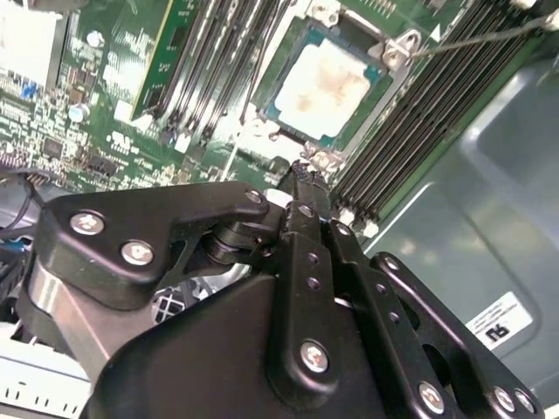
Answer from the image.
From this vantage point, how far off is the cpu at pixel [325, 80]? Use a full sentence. The distance between the lens and the cpu at pixel [325, 80] is 18.9 centimeters.
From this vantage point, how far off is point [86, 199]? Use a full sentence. The distance between the lens and point [86, 199] is 7.5 centimeters.
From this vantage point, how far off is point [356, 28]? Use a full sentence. The distance between the lens and point [356, 28] is 18.0 centimeters.
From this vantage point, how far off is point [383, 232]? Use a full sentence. The distance between the lens and point [383, 232] is 24.9 centimeters.
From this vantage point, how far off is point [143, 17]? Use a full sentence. The distance between the lens and point [143, 17] is 17.9 centimeters.
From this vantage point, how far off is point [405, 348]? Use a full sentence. The distance between the lens and point [405, 348] is 7.5 centimeters.
